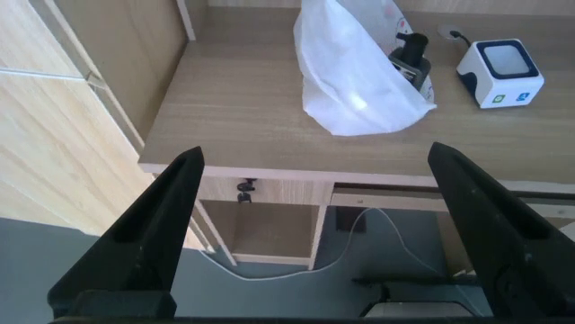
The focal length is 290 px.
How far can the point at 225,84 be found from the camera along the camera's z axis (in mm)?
556

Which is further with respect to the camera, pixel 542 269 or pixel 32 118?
pixel 32 118

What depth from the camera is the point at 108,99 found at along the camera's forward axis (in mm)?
452

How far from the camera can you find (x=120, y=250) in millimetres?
79

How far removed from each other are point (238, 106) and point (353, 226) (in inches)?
29.97

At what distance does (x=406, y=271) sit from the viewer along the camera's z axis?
3.408 ft

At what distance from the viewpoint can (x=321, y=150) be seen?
18.49 inches

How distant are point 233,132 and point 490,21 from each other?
64.9 centimetres

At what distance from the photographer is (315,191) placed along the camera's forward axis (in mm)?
528

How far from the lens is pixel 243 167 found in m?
0.45

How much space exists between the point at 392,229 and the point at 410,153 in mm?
732

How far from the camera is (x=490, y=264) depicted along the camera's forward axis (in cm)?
8.9

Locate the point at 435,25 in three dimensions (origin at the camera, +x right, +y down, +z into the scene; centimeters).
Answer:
(34.0, -32.2, 66.5)

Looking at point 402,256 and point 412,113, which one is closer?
point 412,113

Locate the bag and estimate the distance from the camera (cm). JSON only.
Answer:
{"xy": [350, 76], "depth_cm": 44.2}

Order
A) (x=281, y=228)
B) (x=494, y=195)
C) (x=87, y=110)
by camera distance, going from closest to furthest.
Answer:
(x=494, y=195) → (x=87, y=110) → (x=281, y=228)

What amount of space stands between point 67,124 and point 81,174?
0.630 ft

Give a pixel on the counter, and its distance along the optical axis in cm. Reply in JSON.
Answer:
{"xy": [269, 194], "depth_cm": 53.9}

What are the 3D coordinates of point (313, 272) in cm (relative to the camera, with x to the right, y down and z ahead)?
(10.1, 35.7, 104.3)
